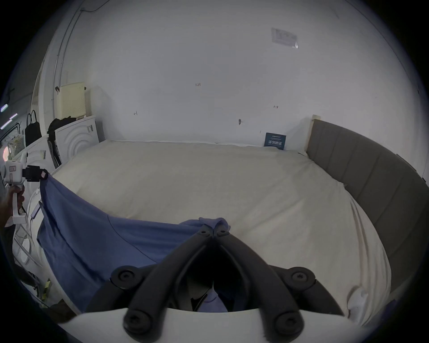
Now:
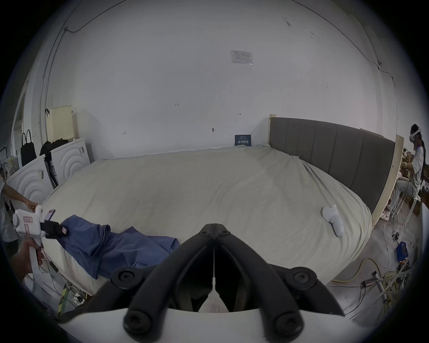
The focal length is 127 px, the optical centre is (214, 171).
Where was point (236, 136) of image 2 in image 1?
[267, 134]
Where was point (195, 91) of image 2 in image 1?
[222, 71]
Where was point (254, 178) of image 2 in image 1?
[284, 218]
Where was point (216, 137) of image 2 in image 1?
[243, 132]
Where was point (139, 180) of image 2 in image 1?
[127, 182]
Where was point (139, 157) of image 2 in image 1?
[145, 145]
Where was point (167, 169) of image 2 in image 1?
[166, 171]
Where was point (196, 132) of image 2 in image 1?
[217, 122]
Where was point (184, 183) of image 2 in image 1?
[177, 205]
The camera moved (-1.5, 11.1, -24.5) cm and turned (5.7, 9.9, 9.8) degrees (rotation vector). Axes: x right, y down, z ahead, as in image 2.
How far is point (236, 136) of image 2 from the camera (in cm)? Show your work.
Same point in image 1: (267, 134)
Lens distortion: too large to triangulate
Depth ≈ 127.5 cm
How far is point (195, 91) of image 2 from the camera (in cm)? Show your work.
Same point in image 1: (222, 71)
Lens distortion: too large to triangulate
Depth ≈ 106.5 cm
